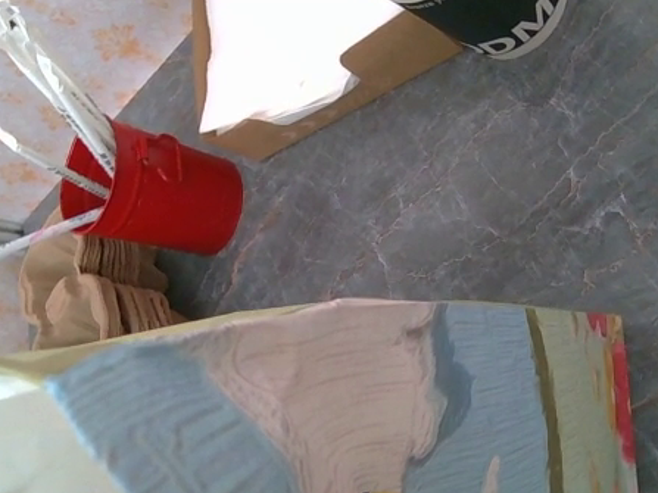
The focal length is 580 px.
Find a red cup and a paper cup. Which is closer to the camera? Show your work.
Red cup: at (177, 194), depth ≈ 45.4 cm
Paper cup: at (498, 3), depth ≈ 28.8 cm
Compare the depths: 28.8 < 45.4
Closer: paper cup
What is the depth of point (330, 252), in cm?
42.8
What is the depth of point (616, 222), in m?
0.30
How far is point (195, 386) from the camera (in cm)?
6.4
